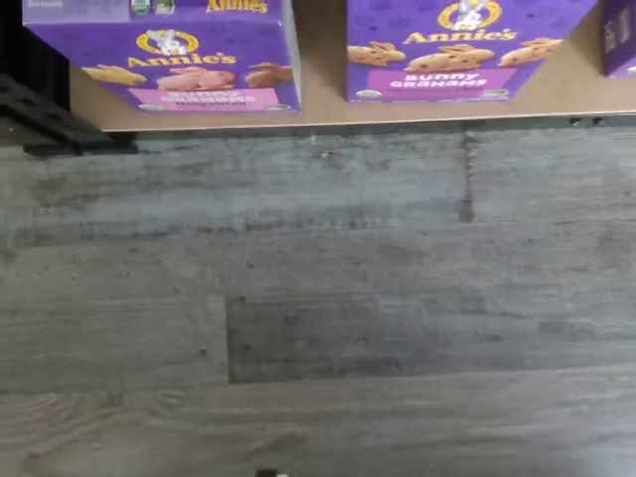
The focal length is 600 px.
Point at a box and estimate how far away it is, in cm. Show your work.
Pixel: (415, 50)
Endpoints: (348, 51), (554, 51)
Size in the image = 554 - 348 = 206 px
Real size ≈ 13.6 cm
Distance from the camera = focal length * real size / size in the image = 600 * 13.6 / 206 = 39.6 cm
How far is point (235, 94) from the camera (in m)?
0.445
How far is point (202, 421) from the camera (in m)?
0.570
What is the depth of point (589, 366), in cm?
56.0
